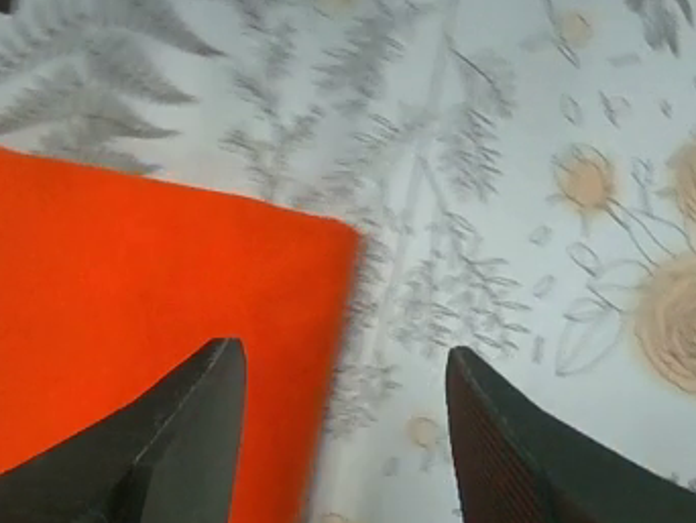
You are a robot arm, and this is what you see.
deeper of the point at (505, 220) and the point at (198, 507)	The point at (505, 220)
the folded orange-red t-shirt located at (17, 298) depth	247 millimeters
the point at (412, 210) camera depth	251 millimeters
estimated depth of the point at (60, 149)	277 millimeters
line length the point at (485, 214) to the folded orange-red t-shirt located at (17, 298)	147 millimeters
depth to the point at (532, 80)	247 millimeters
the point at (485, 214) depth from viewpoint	246 millimeters
